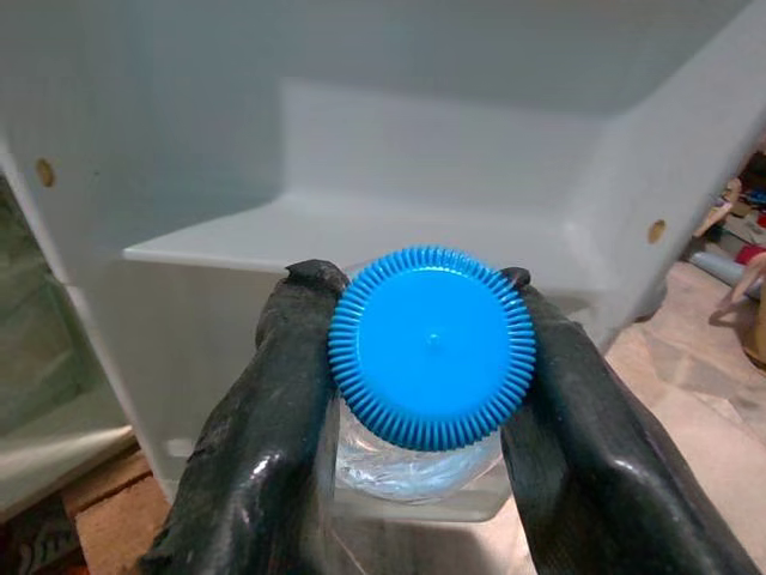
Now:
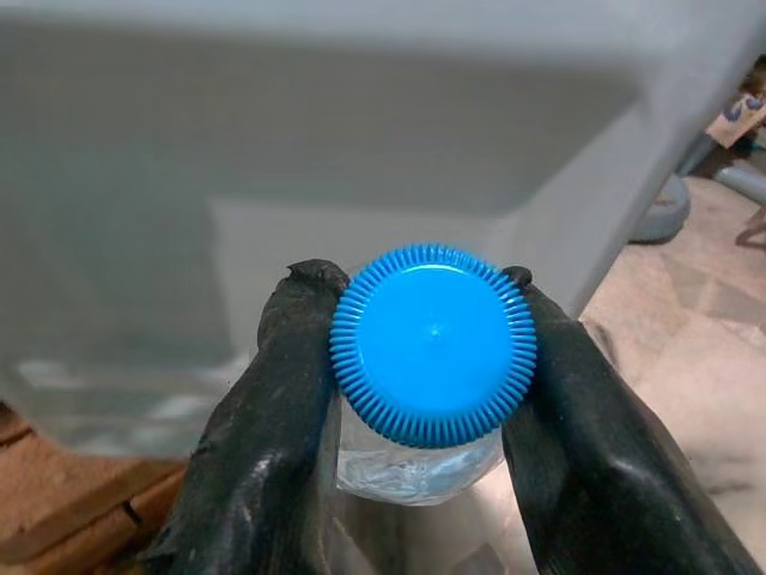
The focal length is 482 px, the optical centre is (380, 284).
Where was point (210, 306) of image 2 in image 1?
hidden
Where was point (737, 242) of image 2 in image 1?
[710, 321]
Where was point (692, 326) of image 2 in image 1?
[669, 398]
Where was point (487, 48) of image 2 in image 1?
hidden
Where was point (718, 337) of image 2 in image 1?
[692, 408]
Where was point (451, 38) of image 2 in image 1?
hidden
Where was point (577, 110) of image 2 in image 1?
[561, 309]
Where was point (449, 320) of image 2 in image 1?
moved
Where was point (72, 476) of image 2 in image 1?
[160, 524]
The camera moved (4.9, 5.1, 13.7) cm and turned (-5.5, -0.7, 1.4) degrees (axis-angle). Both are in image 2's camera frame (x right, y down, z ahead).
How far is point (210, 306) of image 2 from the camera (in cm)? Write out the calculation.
In image 1: hidden, so can't triangulate
Estimated depth ≈ 37.6 cm
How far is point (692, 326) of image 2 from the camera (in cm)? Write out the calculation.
In image 1: (669, 398)
Lens distortion: small
With the camera's turn undone = (669, 398) rotated by (5.5, 0.7, -1.4) degrees = (674, 344)
Parallax in x = 674 - 692 = -18 px
Pixels from centre = 674 - 380 = 294 px
Depth = (focal length * move right - pixels from centre * move ahead) / parallax = (482 * 4.9 - 294 * 13.7) / (-18) = (2361.8 - 4027.8) / (-18) = -1666 / (-18) = 92.6 cm
